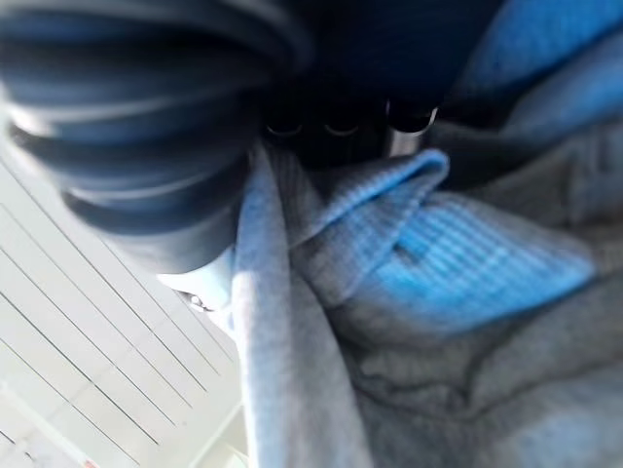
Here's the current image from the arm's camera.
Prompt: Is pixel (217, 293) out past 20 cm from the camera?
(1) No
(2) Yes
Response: 1

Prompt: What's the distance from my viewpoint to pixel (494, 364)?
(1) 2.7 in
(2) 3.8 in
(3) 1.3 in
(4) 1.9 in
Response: 2

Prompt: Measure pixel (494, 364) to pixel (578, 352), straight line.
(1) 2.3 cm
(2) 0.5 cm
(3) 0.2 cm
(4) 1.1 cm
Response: 1

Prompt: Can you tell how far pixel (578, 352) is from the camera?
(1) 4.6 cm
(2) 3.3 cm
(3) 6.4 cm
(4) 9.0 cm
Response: 4

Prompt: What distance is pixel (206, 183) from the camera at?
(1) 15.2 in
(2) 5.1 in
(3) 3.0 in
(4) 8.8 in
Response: 3

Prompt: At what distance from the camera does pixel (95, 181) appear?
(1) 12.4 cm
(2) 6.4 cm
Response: 2

